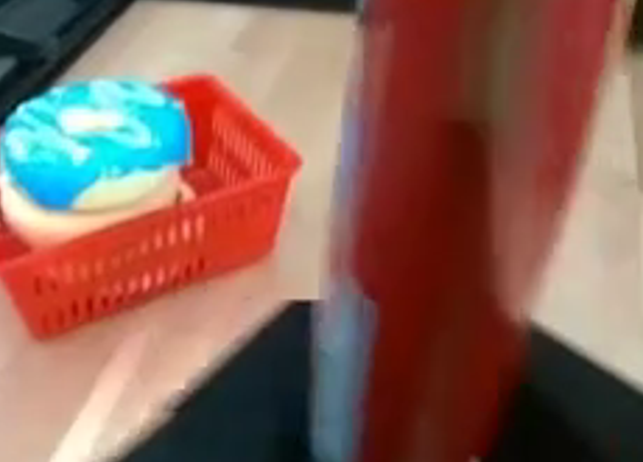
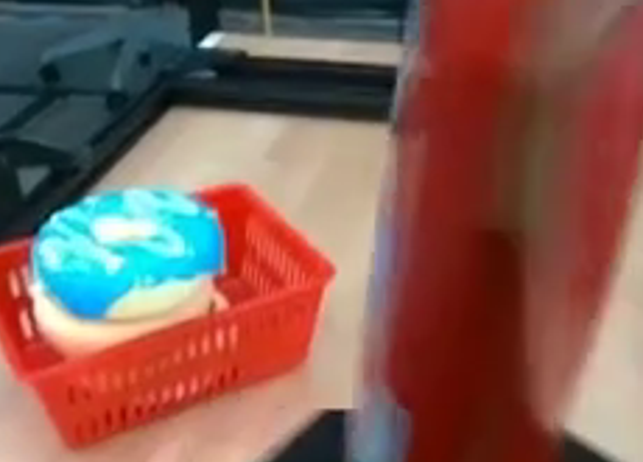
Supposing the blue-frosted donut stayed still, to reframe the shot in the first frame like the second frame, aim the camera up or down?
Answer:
up
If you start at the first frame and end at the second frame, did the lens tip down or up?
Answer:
up
